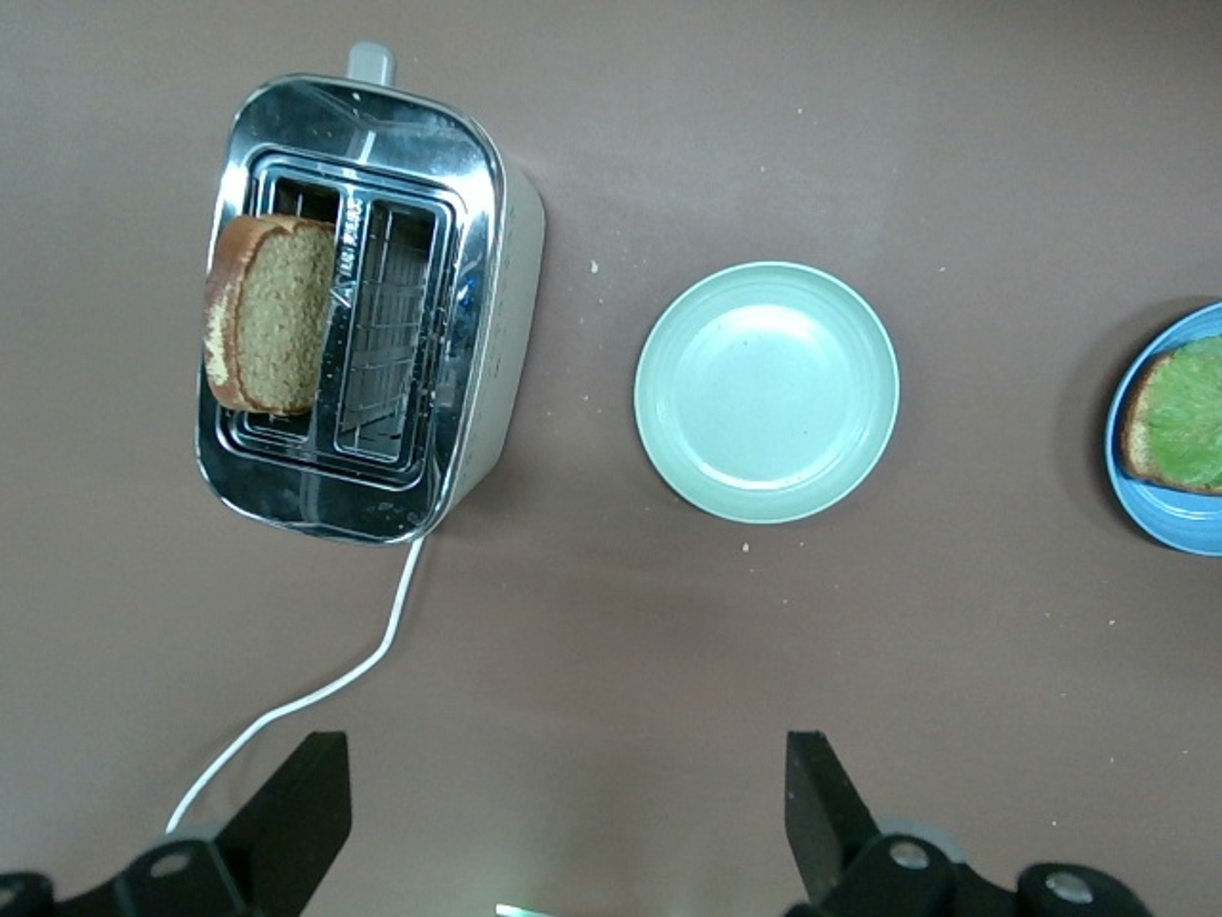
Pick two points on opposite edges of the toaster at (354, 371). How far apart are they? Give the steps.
Real size ≈ 24.4 cm
Endpoints: (327, 538), (401, 91)
Size in the image = √((401 − 327)² + (538 − 91)²) = 453 px
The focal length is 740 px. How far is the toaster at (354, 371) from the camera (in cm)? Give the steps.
Depth = focal length × real size ÷ size in the image = 740 × 24.4 ÷ 453 = 39.9 cm
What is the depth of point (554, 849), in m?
0.672
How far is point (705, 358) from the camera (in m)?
0.568
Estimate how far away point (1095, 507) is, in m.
0.591
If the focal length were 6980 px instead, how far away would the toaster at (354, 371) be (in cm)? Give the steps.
Depth = focal length × real size ÷ size in the image = 6980 × 24.4 ÷ 453 = 376.0 cm
